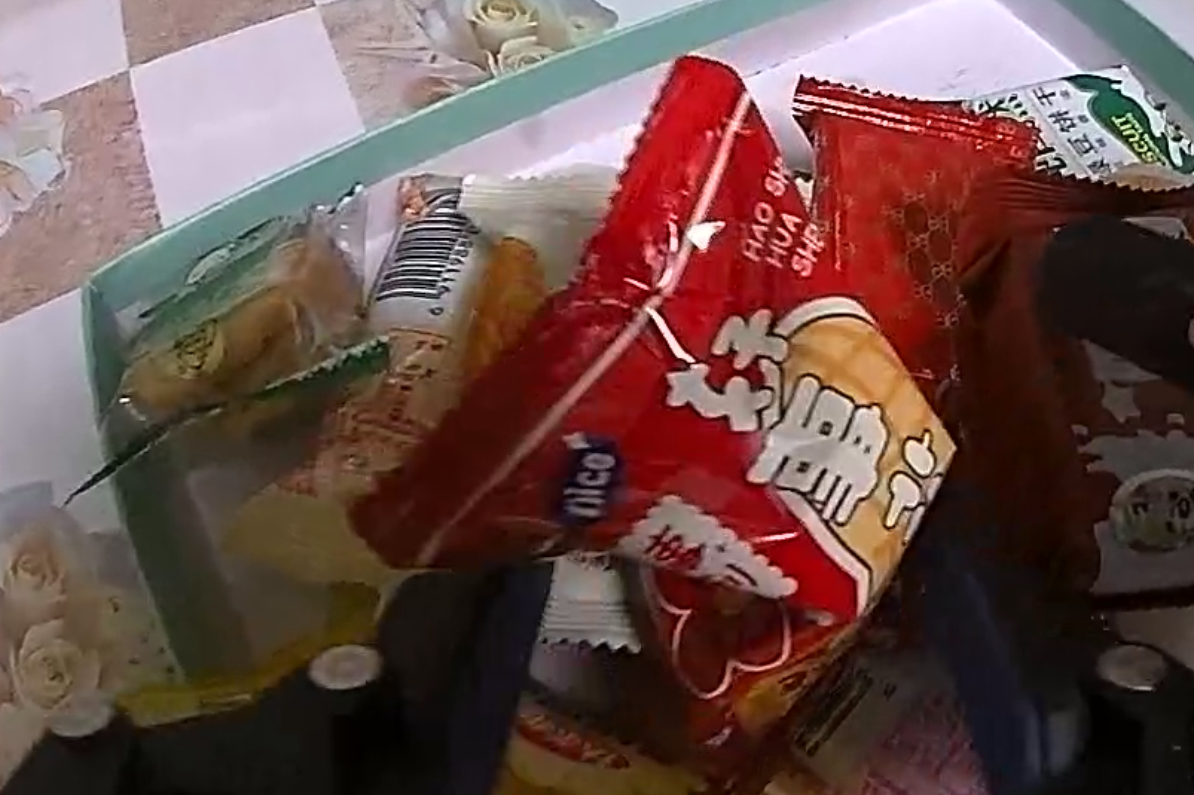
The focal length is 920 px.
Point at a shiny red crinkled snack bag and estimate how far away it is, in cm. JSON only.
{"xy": [721, 416], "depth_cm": 10.0}
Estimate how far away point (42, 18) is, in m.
0.228
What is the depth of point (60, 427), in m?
0.171
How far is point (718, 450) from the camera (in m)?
0.098
